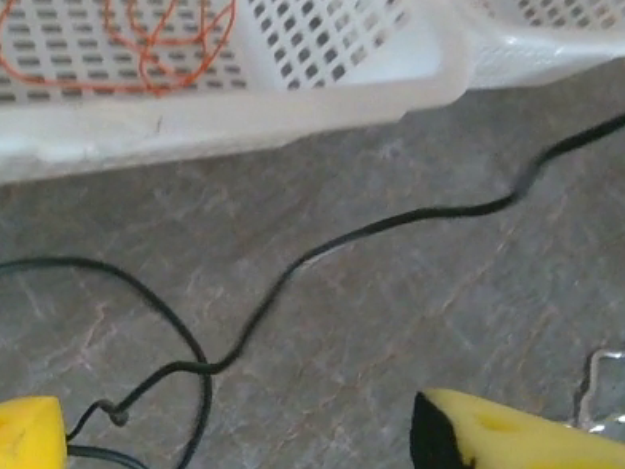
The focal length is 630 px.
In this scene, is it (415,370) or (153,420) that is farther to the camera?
(415,370)

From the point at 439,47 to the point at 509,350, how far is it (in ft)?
0.60

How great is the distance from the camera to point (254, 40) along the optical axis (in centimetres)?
35.1

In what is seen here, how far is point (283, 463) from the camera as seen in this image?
27.3cm

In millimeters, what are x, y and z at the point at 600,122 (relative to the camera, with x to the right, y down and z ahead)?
(235, -94, 545)

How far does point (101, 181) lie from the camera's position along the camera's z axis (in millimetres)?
278

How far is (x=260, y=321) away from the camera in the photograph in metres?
0.29

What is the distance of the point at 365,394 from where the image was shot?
310mm

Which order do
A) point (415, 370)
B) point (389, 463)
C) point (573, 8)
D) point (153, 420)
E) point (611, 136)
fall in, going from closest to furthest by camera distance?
point (153, 420) → point (389, 463) → point (415, 370) → point (573, 8) → point (611, 136)

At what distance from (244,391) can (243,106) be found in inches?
5.30

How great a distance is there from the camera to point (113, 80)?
0.29 meters

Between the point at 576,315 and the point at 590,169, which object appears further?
the point at 590,169

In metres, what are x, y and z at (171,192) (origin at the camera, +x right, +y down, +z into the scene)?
(-0.068, -0.020, 0.296)

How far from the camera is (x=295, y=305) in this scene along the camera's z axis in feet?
1.01

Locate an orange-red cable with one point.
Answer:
(149, 0)

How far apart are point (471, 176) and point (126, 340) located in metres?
0.26

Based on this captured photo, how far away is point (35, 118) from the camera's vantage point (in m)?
0.16

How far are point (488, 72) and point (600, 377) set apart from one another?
195 millimetres
